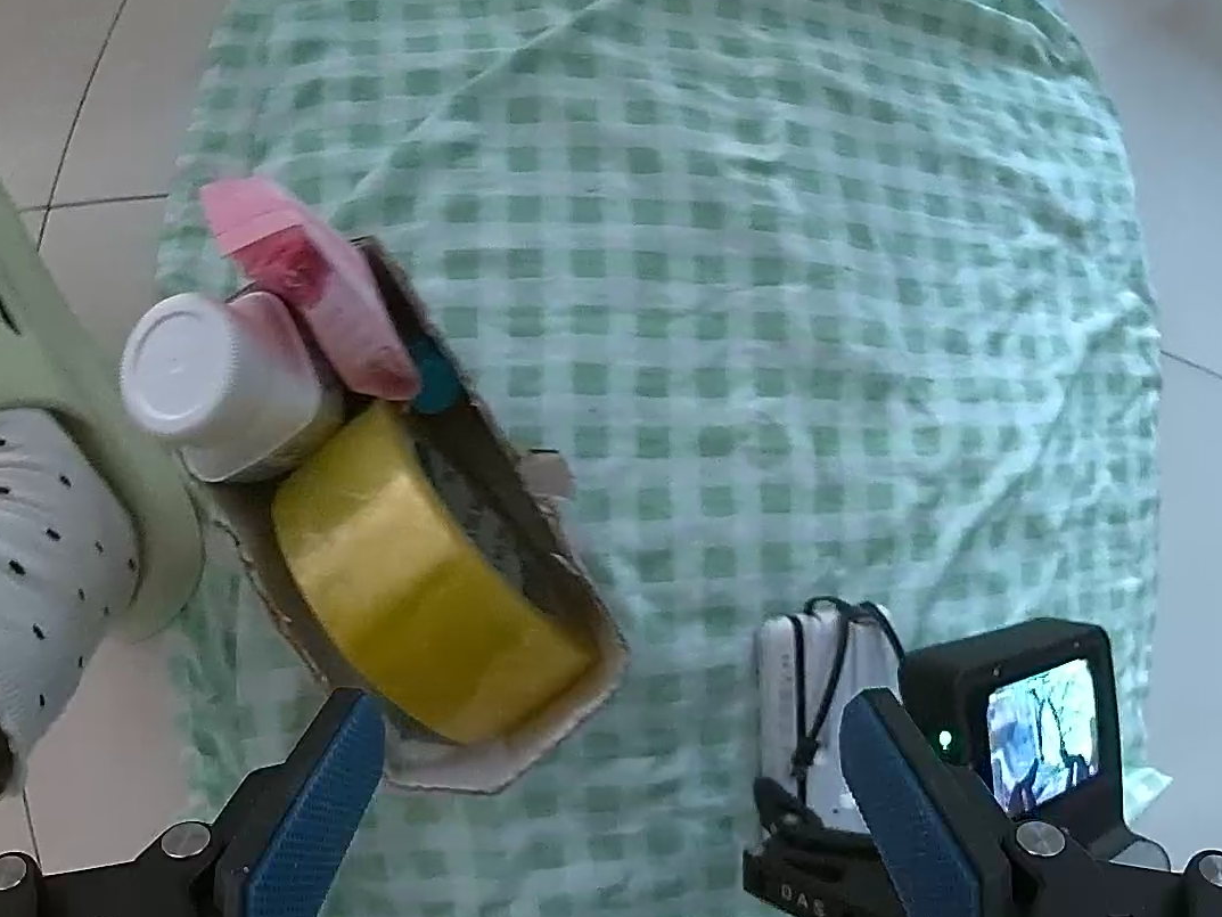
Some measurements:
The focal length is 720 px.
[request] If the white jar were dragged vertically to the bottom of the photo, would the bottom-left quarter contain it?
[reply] yes
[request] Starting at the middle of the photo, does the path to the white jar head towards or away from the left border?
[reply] towards
